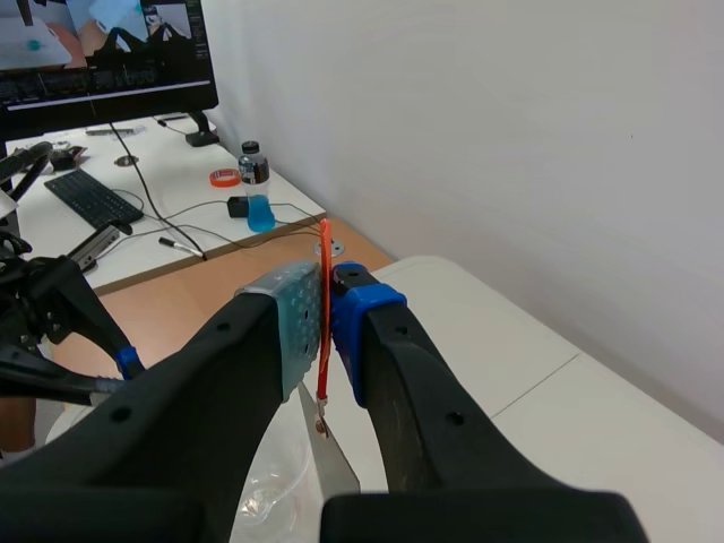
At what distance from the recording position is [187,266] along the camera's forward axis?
1.03 metres

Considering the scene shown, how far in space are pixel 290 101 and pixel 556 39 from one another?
790 mm

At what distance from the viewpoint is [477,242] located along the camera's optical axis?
81.6 cm

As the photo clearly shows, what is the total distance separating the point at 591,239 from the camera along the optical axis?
0.63 m

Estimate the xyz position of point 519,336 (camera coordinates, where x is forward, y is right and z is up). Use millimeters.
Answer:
(561, 192, -86)

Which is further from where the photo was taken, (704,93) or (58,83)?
(58,83)

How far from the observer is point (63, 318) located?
10.35 inches

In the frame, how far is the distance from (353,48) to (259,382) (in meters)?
0.94

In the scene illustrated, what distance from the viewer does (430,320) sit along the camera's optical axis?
58.2cm

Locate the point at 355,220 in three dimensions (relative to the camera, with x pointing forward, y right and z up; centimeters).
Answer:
(113.8, -3.2, 12.5)

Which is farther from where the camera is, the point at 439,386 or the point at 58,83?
the point at 58,83

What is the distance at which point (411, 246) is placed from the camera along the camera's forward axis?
986 millimetres

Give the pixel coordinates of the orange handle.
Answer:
[325,255]

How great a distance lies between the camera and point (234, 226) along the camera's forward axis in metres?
1.14

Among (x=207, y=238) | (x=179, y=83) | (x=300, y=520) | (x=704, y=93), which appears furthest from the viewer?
(x=179, y=83)

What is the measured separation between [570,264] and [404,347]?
0.66m

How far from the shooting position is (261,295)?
10.0 centimetres

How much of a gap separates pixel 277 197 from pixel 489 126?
2.375 feet
